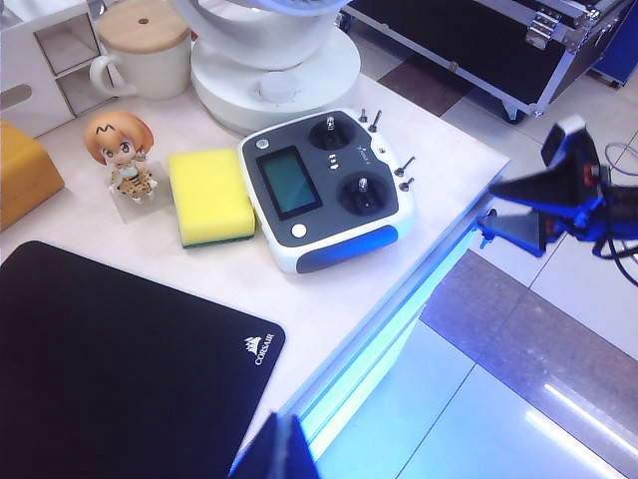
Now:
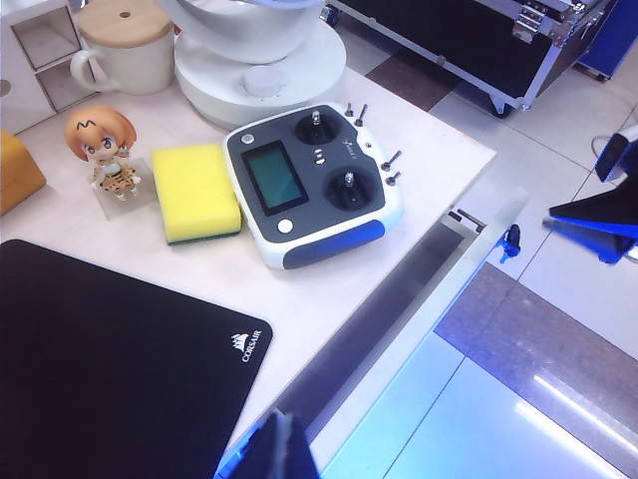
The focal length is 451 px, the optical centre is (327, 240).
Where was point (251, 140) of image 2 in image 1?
[266, 145]
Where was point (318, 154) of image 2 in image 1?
[332, 159]
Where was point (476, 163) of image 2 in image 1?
[489, 169]
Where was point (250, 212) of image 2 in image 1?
[264, 216]
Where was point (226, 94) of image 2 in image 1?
[242, 100]
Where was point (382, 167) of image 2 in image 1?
[395, 172]
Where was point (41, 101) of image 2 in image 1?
[61, 105]
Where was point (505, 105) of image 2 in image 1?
[518, 111]
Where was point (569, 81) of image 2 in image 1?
[583, 87]
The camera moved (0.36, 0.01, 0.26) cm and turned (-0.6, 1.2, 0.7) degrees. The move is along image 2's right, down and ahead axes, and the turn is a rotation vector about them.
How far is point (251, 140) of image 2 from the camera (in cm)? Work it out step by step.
Same point in image 1: (266, 145)
Lens distortion: small
With the camera's turn undone = (266, 145) rotated by (0.6, -1.2, -0.7) degrees = (255, 141)
Disparity in x = 255 - 251 = 4 px, too small to triangulate
Estimated depth ≈ 47.0 cm
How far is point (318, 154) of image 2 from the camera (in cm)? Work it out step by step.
Same point in image 1: (332, 159)
Lens distortion: small
With the camera's turn undone = (332, 159) rotated by (0.6, -1.2, -0.7) degrees = (322, 154)
Disparity in x = 322 - 318 = 4 px, too small to triangulate
Estimated depth ≈ 45.2 cm
